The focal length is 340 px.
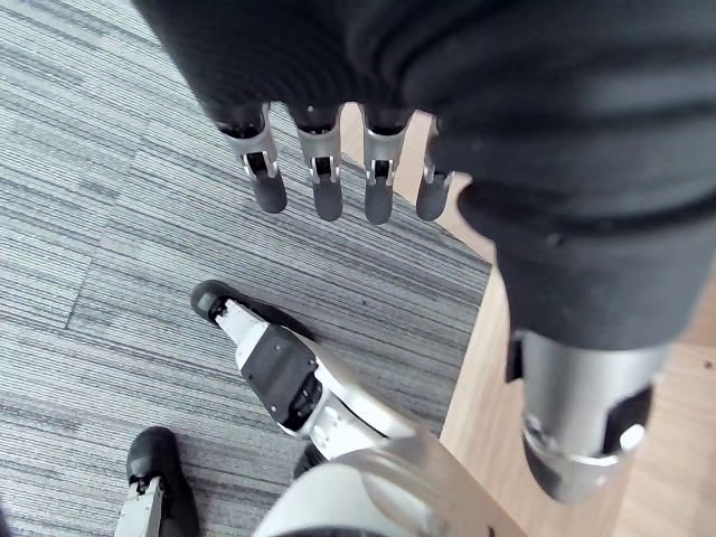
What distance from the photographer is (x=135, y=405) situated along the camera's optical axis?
47.3cm

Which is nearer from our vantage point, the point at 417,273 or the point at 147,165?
the point at 147,165

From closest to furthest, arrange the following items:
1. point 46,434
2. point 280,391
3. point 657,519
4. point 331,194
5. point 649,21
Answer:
point 649,21 → point 331,194 → point 280,391 → point 46,434 → point 657,519

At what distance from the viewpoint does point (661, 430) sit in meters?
0.579

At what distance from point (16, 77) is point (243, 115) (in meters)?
0.590

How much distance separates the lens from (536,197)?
0.045 m

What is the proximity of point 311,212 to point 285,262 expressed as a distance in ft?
0.295

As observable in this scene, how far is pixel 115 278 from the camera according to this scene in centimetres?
46.8

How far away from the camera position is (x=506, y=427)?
0.554 meters

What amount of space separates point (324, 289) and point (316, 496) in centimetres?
43.4

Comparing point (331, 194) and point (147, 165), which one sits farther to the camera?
point (147, 165)

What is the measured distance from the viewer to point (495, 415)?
1.806 feet

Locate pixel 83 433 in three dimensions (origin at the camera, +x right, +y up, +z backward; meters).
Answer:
(-0.383, -0.209, -0.455)

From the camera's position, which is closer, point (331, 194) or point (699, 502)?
point (331, 194)

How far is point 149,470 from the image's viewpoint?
17.33 inches

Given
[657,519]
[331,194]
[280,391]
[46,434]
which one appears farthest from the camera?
[657,519]

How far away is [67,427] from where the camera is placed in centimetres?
45.0

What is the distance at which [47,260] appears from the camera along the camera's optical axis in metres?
0.447

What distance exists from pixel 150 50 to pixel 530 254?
0.631m

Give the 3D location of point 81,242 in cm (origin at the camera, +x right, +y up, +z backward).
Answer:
(-38.6, 4.8, -45.7)

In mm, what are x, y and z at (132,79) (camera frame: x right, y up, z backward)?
(-329, 276, -474)

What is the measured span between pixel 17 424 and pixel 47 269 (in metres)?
0.205

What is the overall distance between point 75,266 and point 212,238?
174 mm
